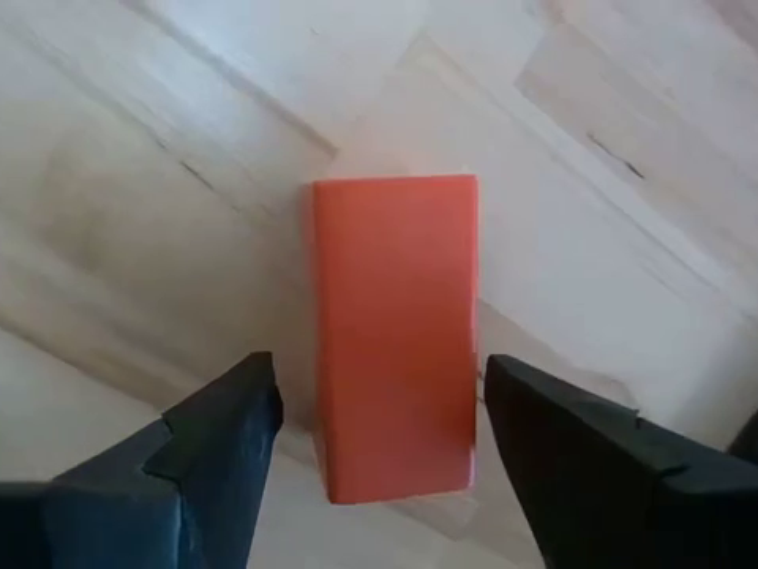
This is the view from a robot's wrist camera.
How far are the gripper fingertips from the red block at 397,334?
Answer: 0.6 in away.
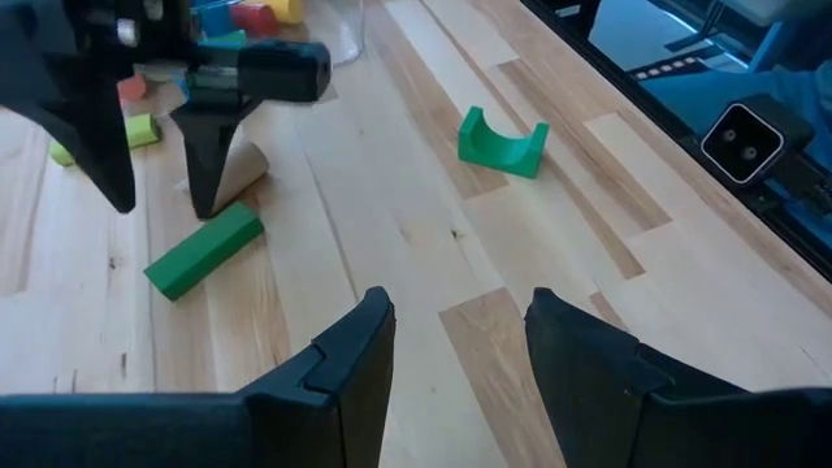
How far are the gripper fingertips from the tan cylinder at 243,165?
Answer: 9.6 in away.
